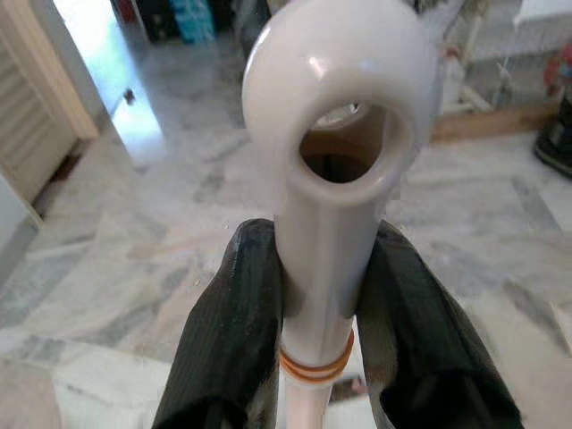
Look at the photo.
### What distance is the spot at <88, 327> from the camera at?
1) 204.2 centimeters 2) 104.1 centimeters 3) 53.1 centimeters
2) 104.1 centimeters

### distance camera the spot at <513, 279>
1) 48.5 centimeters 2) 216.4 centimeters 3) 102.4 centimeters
3) 102.4 centimeters

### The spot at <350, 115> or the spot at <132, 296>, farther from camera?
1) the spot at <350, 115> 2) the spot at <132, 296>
2) the spot at <132, 296>

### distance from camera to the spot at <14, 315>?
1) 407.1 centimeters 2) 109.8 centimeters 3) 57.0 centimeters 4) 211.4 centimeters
2) 109.8 centimeters

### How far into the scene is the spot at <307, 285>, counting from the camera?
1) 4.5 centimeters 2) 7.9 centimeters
2) 7.9 centimeters

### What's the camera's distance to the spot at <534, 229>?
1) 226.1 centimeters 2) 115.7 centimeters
2) 115.7 centimeters

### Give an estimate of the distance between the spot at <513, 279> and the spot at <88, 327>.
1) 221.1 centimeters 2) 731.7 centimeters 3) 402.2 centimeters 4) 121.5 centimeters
4) 121.5 centimeters

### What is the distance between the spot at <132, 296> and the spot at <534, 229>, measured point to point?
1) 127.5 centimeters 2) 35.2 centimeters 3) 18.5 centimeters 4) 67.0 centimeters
1) 127.5 centimeters

